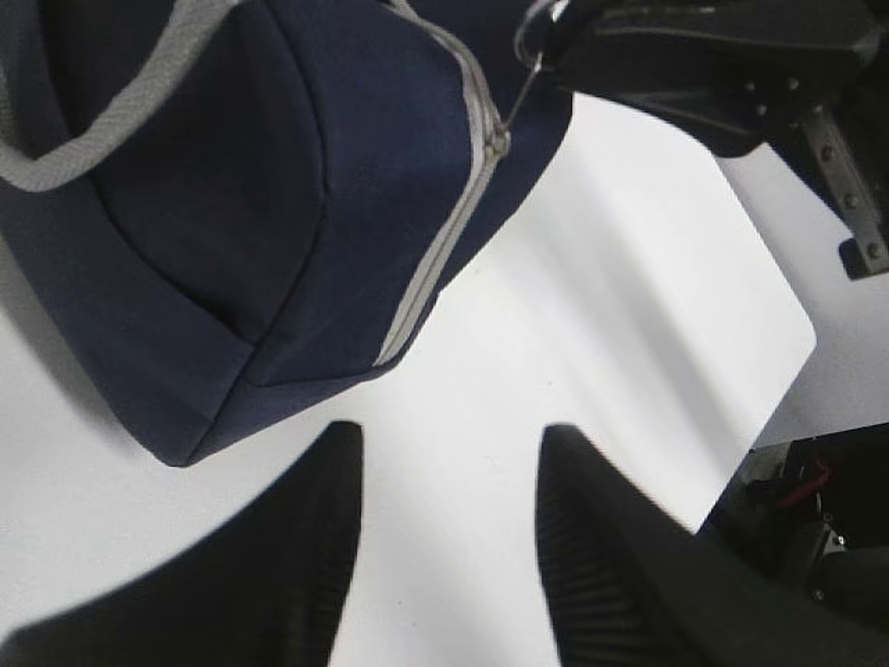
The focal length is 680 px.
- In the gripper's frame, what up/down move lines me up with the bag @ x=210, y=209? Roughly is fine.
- Up 3 centimetres.
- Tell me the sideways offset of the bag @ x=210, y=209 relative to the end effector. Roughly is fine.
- Left 7 centimetres.
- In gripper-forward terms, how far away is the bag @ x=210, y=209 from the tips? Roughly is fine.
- 10 centimetres.
